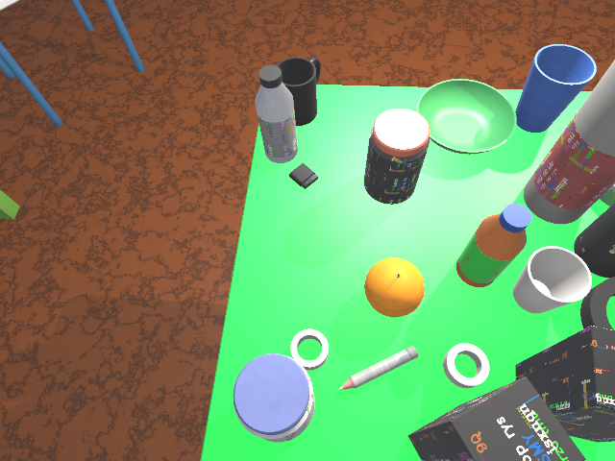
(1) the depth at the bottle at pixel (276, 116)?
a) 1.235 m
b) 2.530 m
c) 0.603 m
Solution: c
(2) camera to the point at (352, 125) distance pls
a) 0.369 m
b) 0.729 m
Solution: b
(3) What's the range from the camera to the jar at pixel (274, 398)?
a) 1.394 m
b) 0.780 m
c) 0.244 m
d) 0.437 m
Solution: d
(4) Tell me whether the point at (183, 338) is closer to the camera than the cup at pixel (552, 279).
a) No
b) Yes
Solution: a
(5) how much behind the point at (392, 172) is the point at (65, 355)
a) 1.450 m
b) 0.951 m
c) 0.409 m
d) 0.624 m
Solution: d
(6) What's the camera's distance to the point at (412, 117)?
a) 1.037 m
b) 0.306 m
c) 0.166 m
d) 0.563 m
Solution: d
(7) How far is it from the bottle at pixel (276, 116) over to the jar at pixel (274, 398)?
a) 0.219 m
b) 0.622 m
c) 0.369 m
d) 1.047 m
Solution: c
